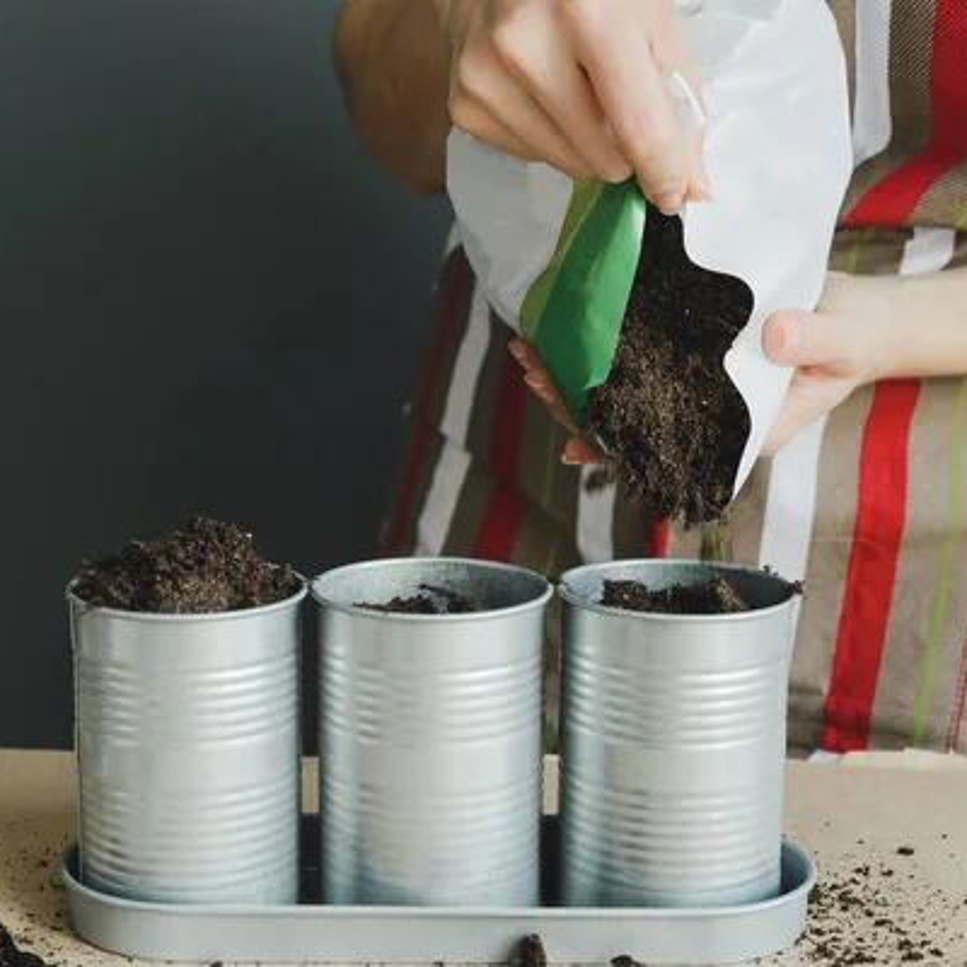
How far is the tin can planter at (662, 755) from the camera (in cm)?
150.9
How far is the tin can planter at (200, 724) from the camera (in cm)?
150.6
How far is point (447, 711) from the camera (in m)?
1.507
